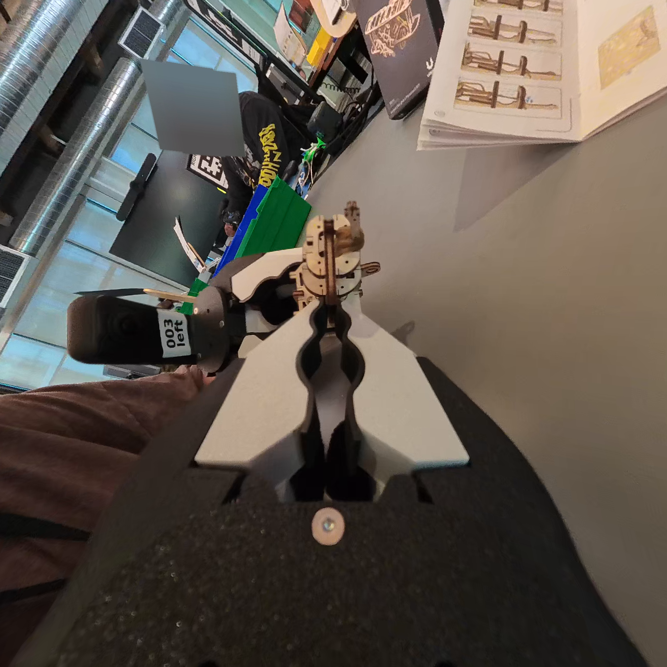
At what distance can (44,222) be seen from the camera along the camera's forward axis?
357.9cm

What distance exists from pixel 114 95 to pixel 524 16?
18.351ft

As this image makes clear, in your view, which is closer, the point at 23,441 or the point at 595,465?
the point at 595,465

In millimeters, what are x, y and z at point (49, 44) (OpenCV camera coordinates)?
(-2572, -2616, 2534)

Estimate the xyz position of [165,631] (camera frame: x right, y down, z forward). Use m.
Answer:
(-0.023, 0.041, 0.039)

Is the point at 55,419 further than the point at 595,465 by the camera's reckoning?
Yes

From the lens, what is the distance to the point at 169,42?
4256mm

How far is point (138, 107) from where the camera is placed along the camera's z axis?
14.375 feet

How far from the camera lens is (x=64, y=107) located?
3.610 m

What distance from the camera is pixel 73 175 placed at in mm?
3684

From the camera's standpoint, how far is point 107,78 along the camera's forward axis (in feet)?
12.524

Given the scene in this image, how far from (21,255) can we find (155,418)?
4.756 m

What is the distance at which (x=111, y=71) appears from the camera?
12.567 ft

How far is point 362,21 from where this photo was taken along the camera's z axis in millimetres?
360

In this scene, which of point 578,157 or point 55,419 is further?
point 55,419

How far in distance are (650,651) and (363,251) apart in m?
0.327

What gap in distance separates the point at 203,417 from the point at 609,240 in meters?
0.180
